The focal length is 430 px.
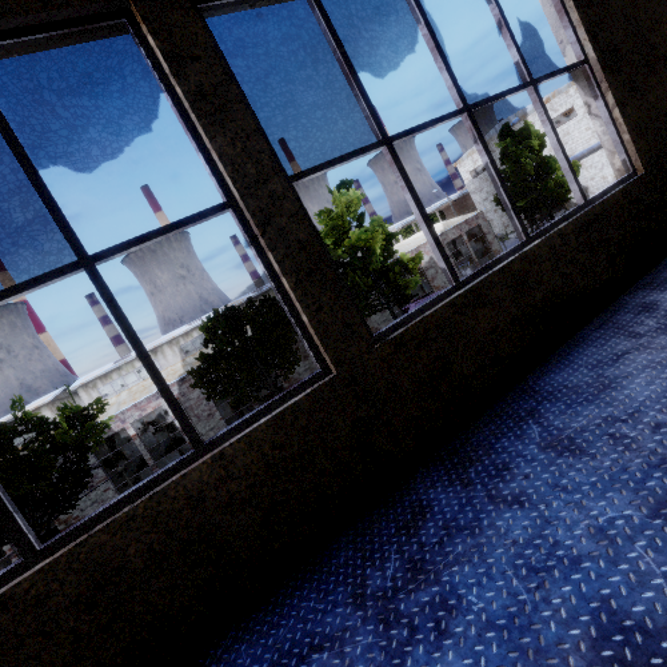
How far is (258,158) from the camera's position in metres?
2.82

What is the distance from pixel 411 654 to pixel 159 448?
35.3m

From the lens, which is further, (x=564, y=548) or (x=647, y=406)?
(x=647, y=406)

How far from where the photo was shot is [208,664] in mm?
2408

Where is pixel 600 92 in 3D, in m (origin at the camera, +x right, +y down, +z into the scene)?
(2.83, -2.55, 4.22)

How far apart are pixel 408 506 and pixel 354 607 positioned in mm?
711

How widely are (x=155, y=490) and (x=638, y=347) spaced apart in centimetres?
336

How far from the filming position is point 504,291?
3.49m

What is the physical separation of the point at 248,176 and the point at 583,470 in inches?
103

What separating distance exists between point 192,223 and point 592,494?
2684 mm

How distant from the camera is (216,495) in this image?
2.61 metres

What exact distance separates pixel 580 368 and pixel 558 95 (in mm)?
47239

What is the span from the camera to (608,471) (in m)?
2.08

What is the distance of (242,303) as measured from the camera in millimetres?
46402

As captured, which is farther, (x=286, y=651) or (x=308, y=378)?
(x=308, y=378)

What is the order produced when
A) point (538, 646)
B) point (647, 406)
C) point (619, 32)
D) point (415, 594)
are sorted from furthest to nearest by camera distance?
point (619, 32) → point (647, 406) → point (415, 594) → point (538, 646)

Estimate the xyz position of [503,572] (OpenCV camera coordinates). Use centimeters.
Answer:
(76, 106, 189)

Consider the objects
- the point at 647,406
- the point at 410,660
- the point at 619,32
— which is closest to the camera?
the point at 410,660

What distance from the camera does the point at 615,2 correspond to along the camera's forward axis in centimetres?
431

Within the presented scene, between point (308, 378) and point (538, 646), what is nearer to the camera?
point (538, 646)

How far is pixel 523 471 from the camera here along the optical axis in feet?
7.98

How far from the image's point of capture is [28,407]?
41828 millimetres

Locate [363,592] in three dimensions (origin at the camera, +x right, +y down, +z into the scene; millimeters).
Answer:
(164, 1334, 2257)
